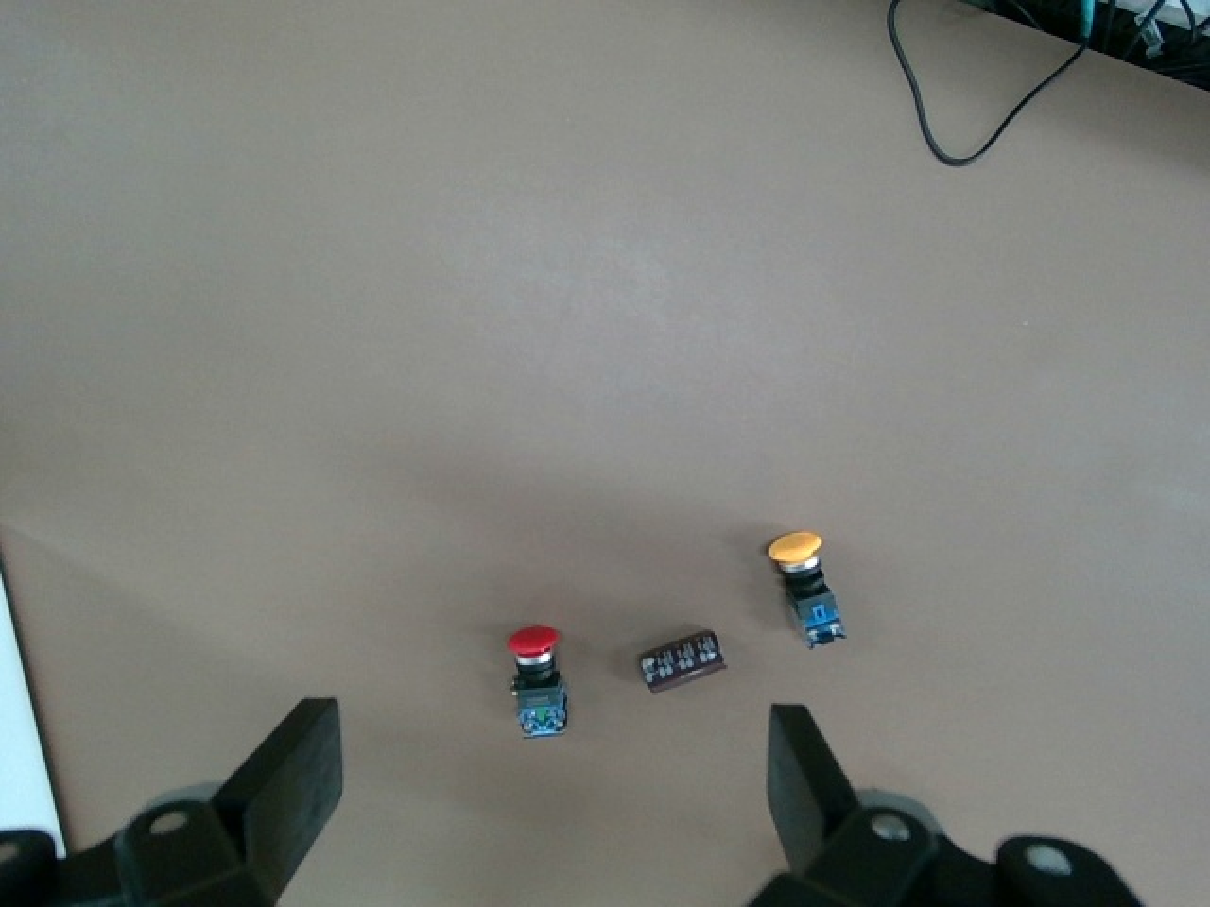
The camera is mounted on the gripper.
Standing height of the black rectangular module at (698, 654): 2 cm
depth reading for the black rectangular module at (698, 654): 55 cm
